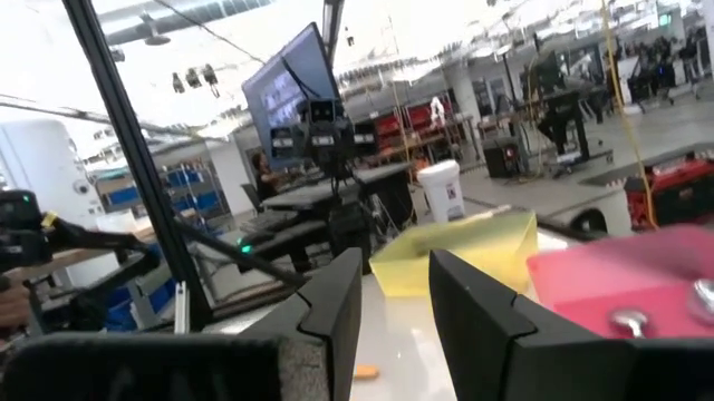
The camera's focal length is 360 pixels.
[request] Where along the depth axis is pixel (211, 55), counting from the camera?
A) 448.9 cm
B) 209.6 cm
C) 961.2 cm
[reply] A
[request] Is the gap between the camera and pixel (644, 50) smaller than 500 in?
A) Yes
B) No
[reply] A
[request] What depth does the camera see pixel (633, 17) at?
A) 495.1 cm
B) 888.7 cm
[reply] A
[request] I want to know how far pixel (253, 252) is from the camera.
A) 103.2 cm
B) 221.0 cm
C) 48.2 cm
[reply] A
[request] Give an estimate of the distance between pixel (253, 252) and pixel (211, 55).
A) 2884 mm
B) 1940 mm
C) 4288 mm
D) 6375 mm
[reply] C
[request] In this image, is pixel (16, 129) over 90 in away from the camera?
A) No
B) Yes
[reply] B
